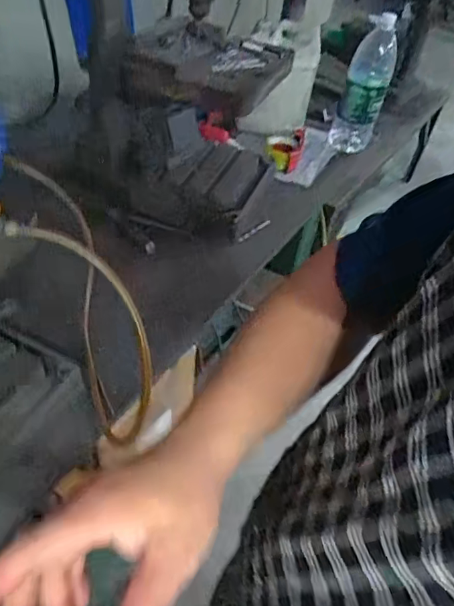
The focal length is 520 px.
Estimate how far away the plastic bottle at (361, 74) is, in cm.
125.7
